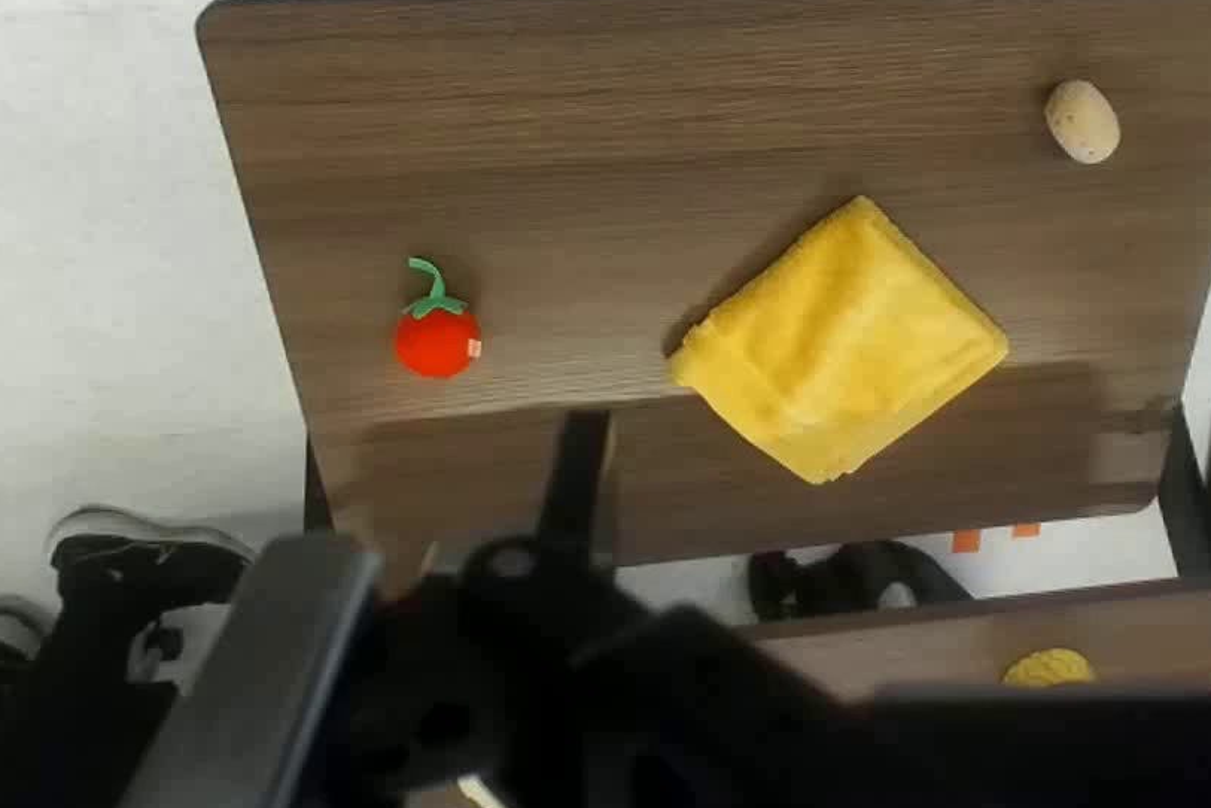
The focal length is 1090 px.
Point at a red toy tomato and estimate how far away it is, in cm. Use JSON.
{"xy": [437, 342], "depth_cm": 65.8}
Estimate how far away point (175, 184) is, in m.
1.343
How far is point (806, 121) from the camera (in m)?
0.662
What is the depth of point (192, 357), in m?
1.477
